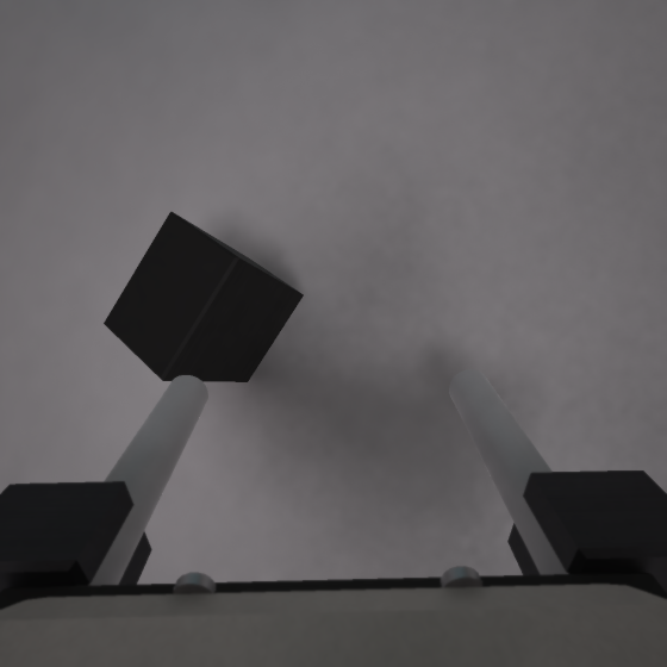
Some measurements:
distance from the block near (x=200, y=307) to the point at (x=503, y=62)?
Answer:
16.5 cm
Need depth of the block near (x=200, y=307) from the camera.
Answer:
12.2 cm
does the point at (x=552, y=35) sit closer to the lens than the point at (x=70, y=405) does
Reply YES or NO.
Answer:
YES
